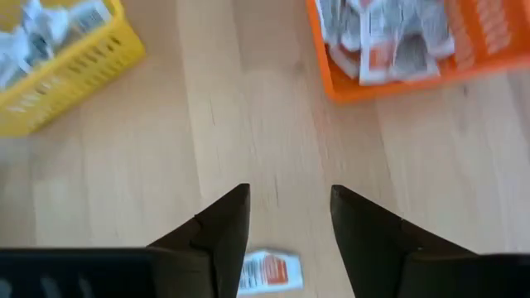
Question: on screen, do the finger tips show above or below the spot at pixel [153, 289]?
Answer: above

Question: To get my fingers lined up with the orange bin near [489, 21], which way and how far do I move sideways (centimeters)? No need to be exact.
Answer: right: 13

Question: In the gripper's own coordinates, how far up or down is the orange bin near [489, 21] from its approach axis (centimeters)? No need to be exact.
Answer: up: 8

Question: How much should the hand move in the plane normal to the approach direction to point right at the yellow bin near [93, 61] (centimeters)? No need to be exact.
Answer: left: 13 / up: 5

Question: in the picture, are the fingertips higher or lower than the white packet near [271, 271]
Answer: higher

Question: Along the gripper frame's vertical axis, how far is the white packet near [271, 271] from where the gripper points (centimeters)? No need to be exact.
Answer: down: 9

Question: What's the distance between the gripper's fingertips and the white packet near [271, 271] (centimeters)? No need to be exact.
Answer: 11

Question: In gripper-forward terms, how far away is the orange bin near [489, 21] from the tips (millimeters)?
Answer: 94

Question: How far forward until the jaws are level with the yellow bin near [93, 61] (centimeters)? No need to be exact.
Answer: 10

